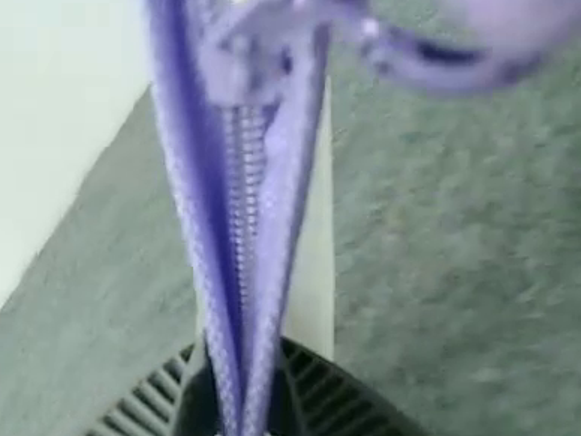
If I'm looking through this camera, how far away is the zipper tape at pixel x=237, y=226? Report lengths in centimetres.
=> I'd estimate 11.2 cm.
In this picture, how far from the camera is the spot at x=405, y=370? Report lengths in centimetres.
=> Depth: 27.9 cm.
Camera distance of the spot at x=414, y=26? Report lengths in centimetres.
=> 43.9 cm from the camera.
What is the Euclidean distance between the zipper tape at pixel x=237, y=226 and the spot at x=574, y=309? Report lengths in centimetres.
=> Approximately 18.6 cm.
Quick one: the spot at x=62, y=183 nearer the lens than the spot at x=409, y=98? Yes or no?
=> No
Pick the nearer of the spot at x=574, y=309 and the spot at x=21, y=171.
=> The spot at x=574, y=309 is in front.
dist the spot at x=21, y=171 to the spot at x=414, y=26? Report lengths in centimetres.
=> That's roughly 31.8 cm.
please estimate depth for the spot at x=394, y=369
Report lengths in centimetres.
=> Looks like 28.2 cm.
